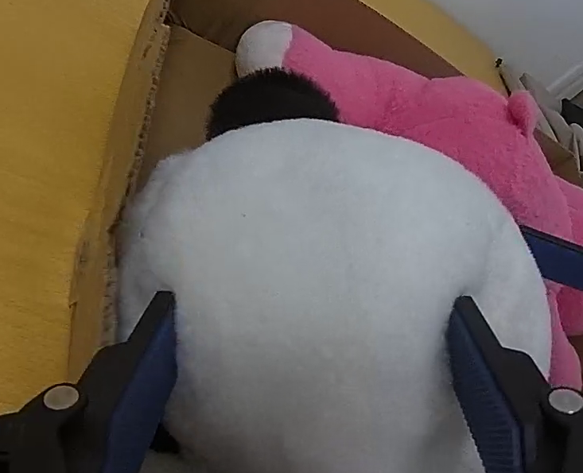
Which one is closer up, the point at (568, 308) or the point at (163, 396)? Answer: point at (163, 396)
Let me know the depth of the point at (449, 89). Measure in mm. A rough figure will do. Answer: 277
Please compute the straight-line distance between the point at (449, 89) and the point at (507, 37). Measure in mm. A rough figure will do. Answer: 701
